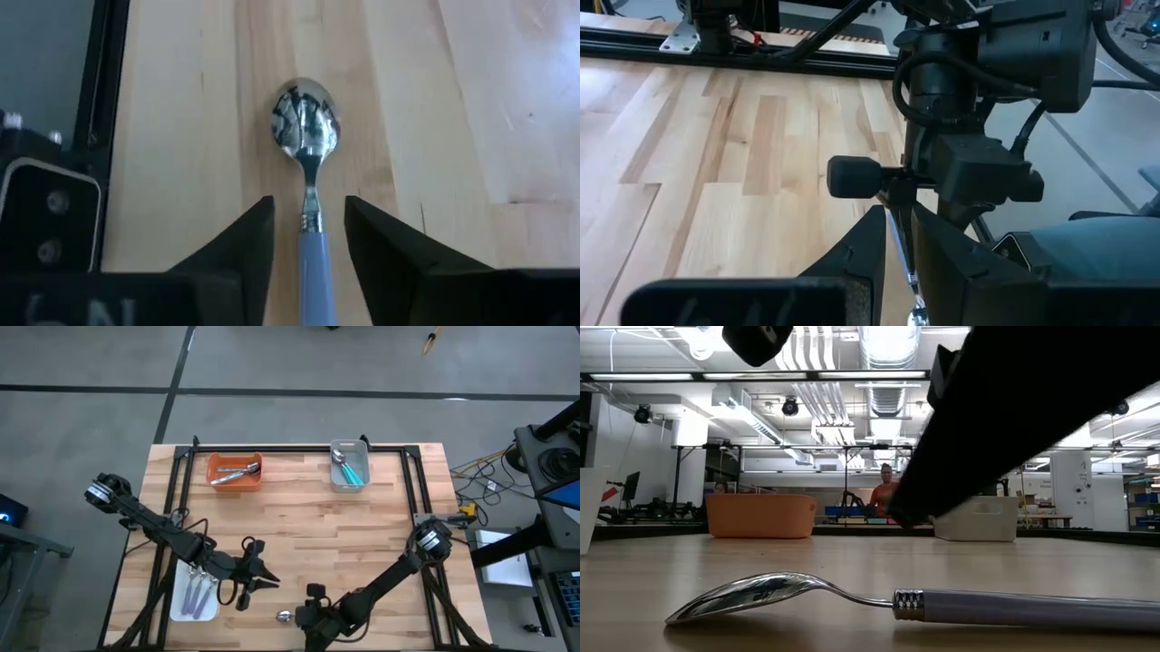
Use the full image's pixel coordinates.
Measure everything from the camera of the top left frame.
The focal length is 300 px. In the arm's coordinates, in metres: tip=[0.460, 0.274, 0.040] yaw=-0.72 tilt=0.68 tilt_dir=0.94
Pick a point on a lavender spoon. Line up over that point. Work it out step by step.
Lavender spoon: pixel (308, 181)
Spot straight below the gripper: (315, 216)
Offset right in the picture ~ -0.003 m
Offset up in the picture ~ 0.015 m
Picture right, in the arm's axes = (cos(yaw), sin(yaw)) = (cos(-0.72), sin(-0.72)) = (0.752, -0.659)
Picture up, in the arm's axes = (-sin(yaw), cos(yaw)) = (0.659, 0.752)
Move = offset right * picture right + offset up * picture up = -0.003 * (0.752, -0.659) + 0.015 * (0.659, 0.752) = (0.008, 0.013) m
New position = tip + move = (0.460, 0.274) + (0.008, 0.013) = (0.468, 0.287) m
Distance to move = sqrt(0.008**2 + 0.013**2) = 0.015 m
Lined up to begin with (within 0.02 m)? 0.015 < 0.02, so yes
